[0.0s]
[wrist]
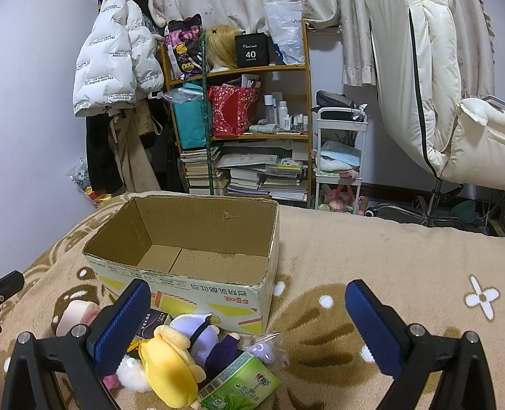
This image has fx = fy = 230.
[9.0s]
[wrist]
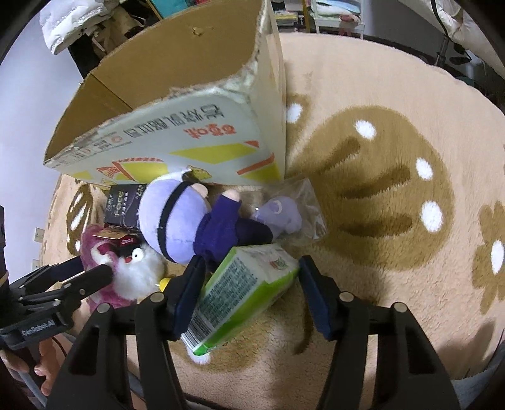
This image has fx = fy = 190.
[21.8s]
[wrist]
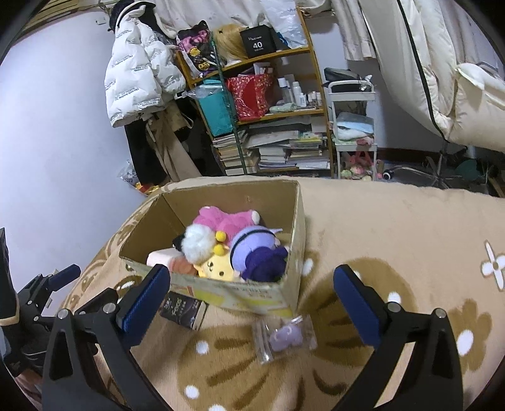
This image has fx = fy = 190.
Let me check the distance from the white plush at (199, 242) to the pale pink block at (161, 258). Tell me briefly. I'd say 63 millimeters.
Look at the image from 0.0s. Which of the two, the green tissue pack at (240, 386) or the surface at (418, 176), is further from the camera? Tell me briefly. That would be the surface at (418, 176).
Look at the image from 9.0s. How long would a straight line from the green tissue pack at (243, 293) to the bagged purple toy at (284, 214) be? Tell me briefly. Estimated: 72 millimeters.
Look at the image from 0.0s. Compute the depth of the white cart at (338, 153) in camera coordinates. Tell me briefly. Somewhere near 920 millimeters.
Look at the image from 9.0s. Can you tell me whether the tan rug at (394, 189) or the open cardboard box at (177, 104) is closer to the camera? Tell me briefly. Going with the open cardboard box.
